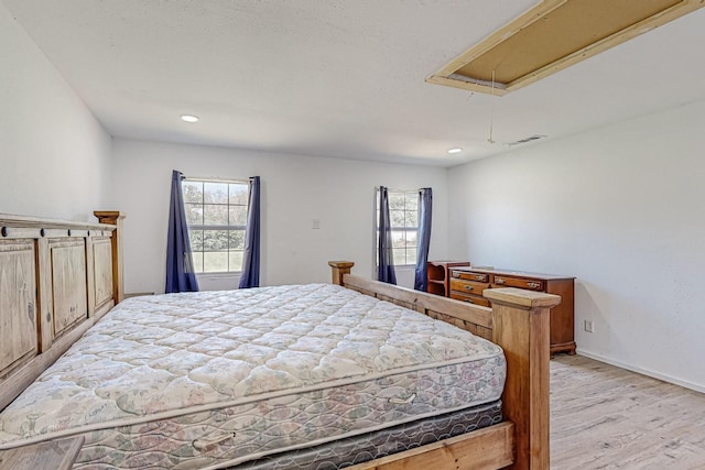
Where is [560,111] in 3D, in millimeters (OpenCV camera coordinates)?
(1710, -1016, 2980)

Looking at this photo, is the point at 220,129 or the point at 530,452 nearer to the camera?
the point at 530,452

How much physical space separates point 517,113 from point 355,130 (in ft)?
4.74

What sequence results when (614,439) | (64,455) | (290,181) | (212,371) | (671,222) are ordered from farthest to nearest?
1. (290,181)
2. (671,222)
3. (614,439)
4. (212,371)
5. (64,455)

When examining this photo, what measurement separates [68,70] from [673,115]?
4413 mm

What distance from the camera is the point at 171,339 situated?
1605 mm

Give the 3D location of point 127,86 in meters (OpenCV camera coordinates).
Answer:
(-1.53, -1.01, 2.45)

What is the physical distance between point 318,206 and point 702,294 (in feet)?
12.3

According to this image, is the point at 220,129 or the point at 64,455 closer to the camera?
the point at 64,455

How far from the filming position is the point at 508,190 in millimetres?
4516

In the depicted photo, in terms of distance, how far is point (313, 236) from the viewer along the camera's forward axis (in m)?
4.67

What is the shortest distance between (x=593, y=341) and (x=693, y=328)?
32.8 inches

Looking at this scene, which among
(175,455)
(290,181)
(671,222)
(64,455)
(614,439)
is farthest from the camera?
(290,181)

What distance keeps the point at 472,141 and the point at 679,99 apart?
1.68 meters

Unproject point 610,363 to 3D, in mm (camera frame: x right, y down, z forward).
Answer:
(2376, 1185, 3328)

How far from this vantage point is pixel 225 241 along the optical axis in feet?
14.1

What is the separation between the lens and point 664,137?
2992 mm

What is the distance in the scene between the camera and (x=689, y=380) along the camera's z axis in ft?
9.23

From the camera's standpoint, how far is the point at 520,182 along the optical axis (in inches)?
171

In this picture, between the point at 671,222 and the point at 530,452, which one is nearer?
the point at 530,452

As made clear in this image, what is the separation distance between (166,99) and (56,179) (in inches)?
36.4

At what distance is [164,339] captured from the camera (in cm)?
161

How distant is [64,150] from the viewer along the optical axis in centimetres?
238
